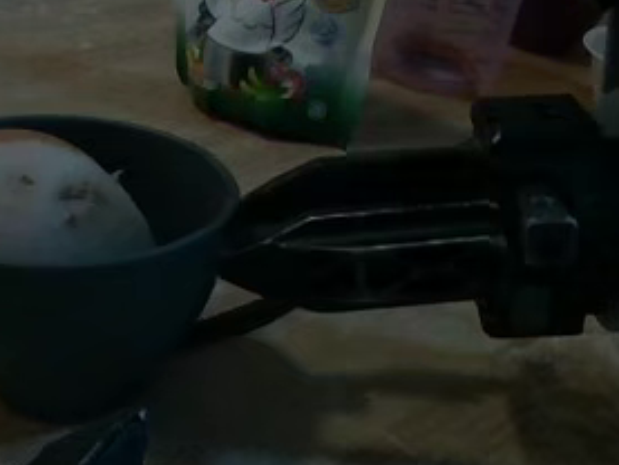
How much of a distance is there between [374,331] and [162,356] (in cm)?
9.5

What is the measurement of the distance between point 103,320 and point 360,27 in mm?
271

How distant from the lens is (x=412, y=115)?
0.546 metres

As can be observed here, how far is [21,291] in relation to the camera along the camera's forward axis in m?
0.213

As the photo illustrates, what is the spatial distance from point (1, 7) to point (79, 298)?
0.482 m

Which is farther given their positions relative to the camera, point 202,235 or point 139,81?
point 139,81

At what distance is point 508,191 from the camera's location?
0.235 meters

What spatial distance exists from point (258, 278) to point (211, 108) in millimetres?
266

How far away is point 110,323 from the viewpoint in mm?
225

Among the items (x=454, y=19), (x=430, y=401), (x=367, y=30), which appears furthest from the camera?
(x=454, y=19)

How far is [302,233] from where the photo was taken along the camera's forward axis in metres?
0.239

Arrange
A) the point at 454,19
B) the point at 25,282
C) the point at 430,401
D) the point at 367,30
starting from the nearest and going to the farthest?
1. the point at 25,282
2. the point at 430,401
3. the point at 367,30
4. the point at 454,19

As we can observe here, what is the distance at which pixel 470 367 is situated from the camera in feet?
1.009

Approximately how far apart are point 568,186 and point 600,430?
9.5 centimetres

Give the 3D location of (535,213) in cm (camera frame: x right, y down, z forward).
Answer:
(5.7, -0.5, 22.5)

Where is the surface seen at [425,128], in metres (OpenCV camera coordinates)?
(0.069, -0.061, 0.523)

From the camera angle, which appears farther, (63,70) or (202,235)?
(63,70)

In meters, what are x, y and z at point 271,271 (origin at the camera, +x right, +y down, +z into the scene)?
(-0.009, 0.010, 0.241)

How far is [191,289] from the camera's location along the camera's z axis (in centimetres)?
23.6

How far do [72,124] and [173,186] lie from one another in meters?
0.036

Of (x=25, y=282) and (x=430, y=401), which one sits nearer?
(x=25, y=282)

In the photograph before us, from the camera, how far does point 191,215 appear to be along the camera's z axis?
273 mm

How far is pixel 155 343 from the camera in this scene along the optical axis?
0.787 feet
